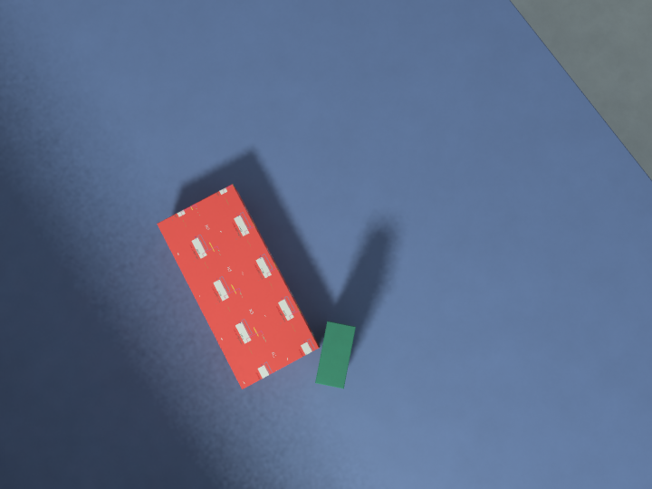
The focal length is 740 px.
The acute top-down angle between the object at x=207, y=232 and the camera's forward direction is 24°.
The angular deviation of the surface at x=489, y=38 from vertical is 90°.
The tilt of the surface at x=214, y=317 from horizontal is 0°.
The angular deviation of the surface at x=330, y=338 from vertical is 90°.
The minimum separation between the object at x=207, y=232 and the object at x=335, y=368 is 0.4 cm.
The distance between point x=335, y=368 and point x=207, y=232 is 26.4 cm.
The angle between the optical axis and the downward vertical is 6°.
